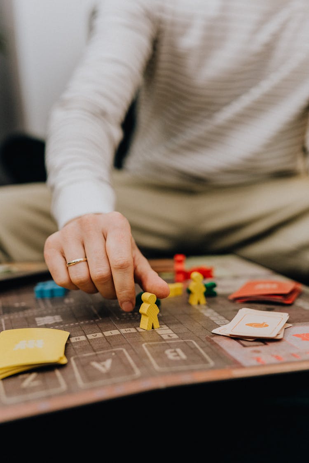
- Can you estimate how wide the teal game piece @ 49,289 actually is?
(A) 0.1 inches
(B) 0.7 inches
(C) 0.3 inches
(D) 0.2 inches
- B
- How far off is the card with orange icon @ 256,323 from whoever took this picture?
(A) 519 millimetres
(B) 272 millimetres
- A
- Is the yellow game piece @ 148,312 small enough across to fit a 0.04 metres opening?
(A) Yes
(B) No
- A
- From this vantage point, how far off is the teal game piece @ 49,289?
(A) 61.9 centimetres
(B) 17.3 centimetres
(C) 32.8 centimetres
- A
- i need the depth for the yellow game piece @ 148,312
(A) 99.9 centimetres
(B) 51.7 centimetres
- B
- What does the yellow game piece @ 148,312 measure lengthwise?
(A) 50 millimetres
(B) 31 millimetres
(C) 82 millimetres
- B
